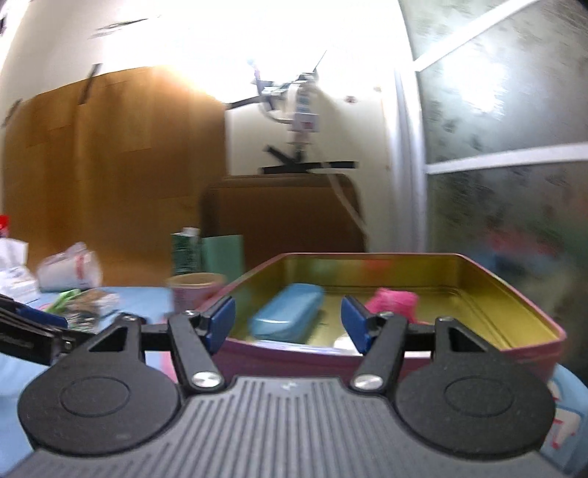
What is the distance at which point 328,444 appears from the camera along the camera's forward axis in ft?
0.125

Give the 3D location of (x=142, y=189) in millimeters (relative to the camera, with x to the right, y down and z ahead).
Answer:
(-331, -106, 564)

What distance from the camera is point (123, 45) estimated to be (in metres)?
0.509

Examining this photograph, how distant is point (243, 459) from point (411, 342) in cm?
7.0

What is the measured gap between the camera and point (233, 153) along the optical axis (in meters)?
0.599

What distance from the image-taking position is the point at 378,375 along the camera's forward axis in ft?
0.191

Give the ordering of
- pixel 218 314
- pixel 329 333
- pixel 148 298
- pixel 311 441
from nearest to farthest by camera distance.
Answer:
1. pixel 311 441
2. pixel 218 314
3. pixel 329 333
4. pixel 148 298

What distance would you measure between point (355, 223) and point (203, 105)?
0.447 metres

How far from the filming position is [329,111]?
2.069 feet

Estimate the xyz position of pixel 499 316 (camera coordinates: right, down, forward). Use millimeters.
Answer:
(241, 91, 230)

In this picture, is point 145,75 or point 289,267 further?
point 145,75

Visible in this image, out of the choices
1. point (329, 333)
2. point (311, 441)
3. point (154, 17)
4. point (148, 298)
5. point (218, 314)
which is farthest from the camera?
point (154, 17)

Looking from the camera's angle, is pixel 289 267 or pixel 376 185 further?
pixel 376 185

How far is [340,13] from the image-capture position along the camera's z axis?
610mm

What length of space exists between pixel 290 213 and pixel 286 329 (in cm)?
36.5

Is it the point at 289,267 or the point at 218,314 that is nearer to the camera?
the point at 218,314

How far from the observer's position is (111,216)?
55.9cm

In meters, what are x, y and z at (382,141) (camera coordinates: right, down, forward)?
(0.252, -0.248, 0.660)

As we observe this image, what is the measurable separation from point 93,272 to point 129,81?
18.33 inches

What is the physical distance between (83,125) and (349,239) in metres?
0.735

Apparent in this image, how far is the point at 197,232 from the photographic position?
22.06 inches

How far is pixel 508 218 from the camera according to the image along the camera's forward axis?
361mm

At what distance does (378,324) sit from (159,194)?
592 millimetres
